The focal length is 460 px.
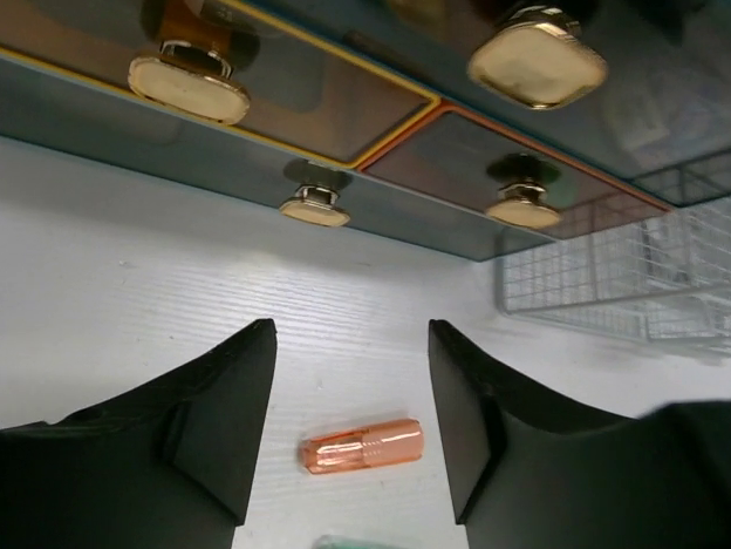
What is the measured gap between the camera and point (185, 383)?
9.1 centimetres

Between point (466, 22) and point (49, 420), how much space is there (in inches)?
9.64

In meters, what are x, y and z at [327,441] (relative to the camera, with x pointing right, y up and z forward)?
(-0.023, -0.101, 0.276)

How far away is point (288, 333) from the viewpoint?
0.935ft

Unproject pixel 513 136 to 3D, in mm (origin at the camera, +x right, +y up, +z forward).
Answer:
(63, 59, 195)

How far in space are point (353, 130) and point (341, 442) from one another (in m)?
0.18

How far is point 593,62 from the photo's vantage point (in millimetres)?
132

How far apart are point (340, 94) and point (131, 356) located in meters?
0.17

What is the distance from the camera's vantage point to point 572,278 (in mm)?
439

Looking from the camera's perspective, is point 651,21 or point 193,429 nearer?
point 193,429

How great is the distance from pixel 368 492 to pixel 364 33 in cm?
26.2

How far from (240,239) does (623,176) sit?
0.21 m

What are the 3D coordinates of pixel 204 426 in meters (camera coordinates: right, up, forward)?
(-0.031, -0.029, 0.087)

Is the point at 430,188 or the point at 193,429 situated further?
the point at 430,188

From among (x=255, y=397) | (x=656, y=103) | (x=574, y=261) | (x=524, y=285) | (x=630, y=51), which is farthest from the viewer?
(x=574, y=261)

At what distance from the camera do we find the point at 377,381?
311 millimetres

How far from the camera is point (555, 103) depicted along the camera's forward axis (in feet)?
0.48

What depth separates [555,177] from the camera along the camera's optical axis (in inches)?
8.99

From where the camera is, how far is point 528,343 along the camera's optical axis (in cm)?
39.6

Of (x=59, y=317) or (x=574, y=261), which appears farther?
(x=574, y=261)

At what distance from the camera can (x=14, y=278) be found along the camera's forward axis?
219 mm

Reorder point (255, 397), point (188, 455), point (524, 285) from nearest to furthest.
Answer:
point (188, 455) < point (255, 397) < point (524, 285)

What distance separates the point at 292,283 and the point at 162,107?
13.2cm
